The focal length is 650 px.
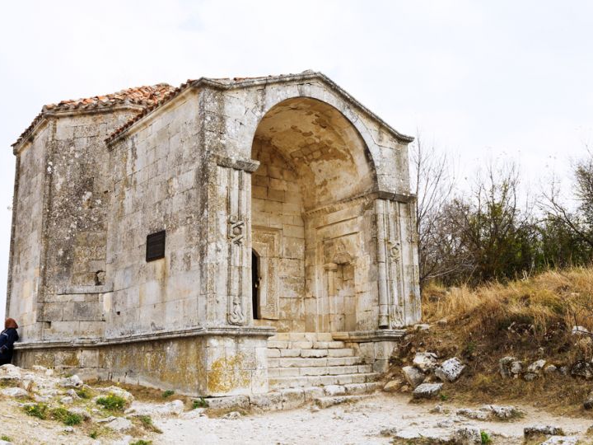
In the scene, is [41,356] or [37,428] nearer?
[37,428]

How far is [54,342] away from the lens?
12.0 metres

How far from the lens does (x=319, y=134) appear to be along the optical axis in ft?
42.2

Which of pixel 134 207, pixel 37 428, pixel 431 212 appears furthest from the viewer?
pixel 431 212

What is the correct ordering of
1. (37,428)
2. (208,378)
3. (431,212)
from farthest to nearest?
(431,212) > (208,378) > (37,428)

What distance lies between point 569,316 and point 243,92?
6.08 metres

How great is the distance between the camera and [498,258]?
19.1 metres

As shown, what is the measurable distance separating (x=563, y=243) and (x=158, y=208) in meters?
12.3

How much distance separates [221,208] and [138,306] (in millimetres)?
2538

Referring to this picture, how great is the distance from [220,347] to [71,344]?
4092mm

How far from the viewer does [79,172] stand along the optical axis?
1281 centimetres

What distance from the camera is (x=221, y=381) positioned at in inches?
357

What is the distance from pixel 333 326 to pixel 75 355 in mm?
4915

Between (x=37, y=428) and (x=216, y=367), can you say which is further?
(x=216, y=367)

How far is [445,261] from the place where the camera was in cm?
2075

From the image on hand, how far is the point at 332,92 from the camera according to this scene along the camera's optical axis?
1194 centimetres

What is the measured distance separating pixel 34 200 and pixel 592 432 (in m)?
11.0

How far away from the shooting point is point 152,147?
11.3m

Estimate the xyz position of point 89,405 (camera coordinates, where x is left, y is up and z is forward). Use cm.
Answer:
(245, -217, 771)

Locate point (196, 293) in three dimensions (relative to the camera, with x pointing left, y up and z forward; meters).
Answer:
(1.47, -1.05, 9.57)

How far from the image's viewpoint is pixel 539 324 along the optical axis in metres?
9.78

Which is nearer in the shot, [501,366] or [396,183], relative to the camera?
[501,366]

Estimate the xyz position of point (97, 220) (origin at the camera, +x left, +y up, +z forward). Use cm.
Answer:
(384, 4, 1257)
